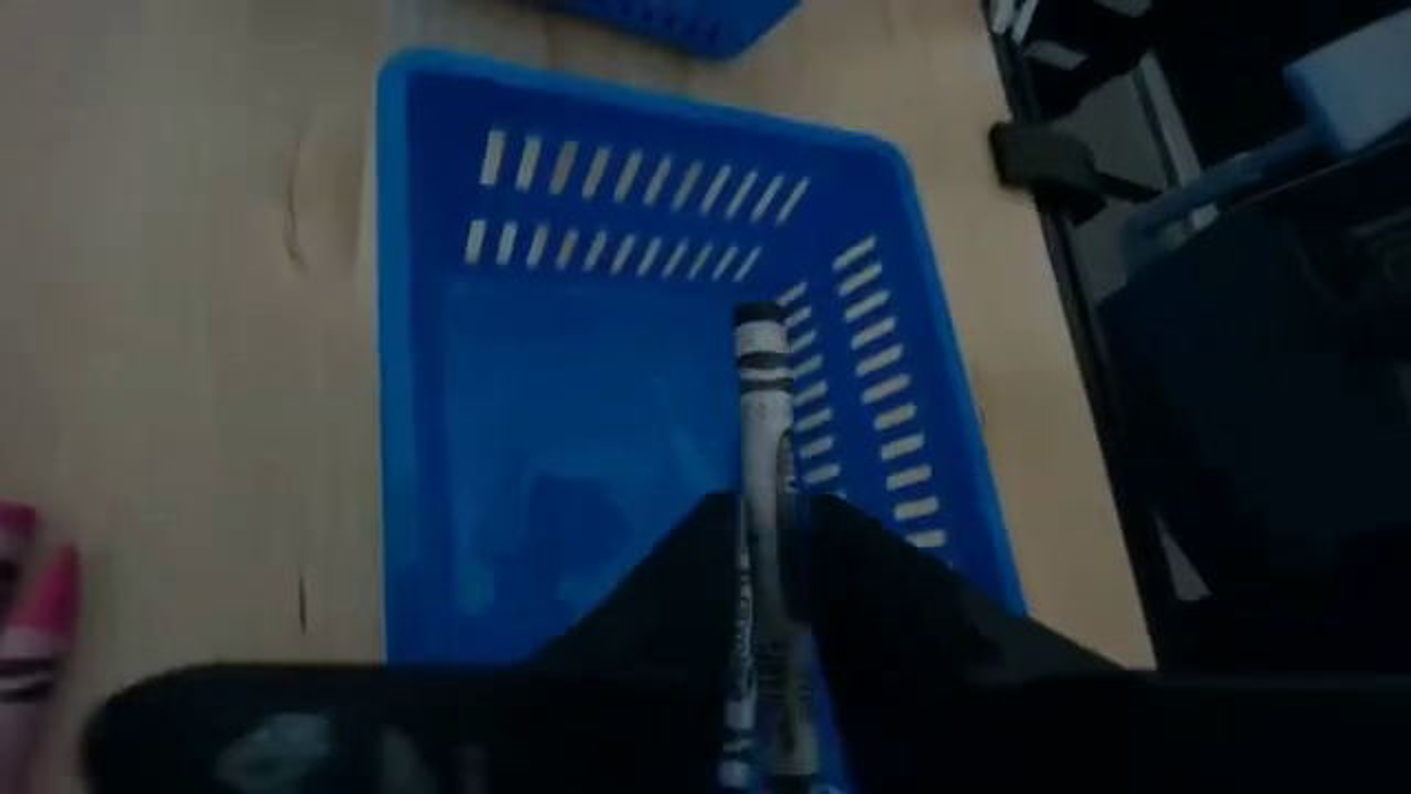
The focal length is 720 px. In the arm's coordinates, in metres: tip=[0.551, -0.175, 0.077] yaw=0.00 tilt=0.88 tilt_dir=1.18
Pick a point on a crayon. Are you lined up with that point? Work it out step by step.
Crayon: pixel (761, 340)
Going straight down, the gripper lands at: (776, 528)
Offset right in the picture ~ -0.007 m
Offset up in the picture ~ 0.026 m
Picture right, in the arm's axes = (cos(yaw), sin(yaw)) = (cos(0.00), sin(0.00)) = (1.000, 0.000)
Picture up, in the arm's axes = (-sin(yaw), cos(yaw)) = (0.000, 1.000)
Move = offset right * picture right + offset up * picture up = -0.007 * (1.000, 0.000) + 0.026 * (0.000, 1.000) = (-0.007, 0.026) m
Goal = tip + move = (0.551, -0.175) + (-0.007, 0.026) = (0.544, -0.149) m
Length of the move = sqrt((-0.007)**2 + 0.026**2) = 0.027 m
Lined up (within 0.02 m)? 0.027 >= 0.02, so no
